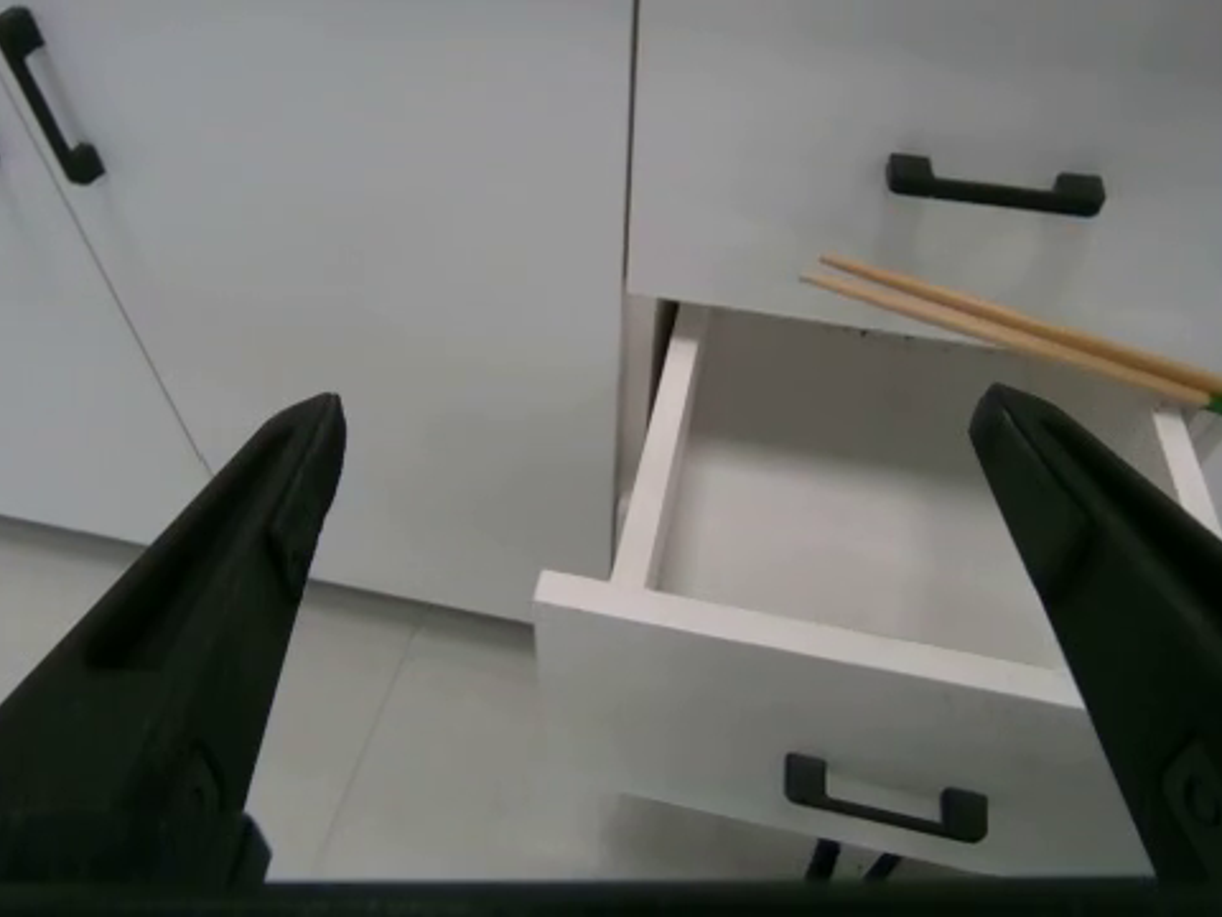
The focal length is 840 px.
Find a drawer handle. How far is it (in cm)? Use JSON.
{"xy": [1075, 199], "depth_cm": 40.3}
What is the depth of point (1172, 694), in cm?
8.6
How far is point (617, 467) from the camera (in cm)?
64.0
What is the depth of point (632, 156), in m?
0.46
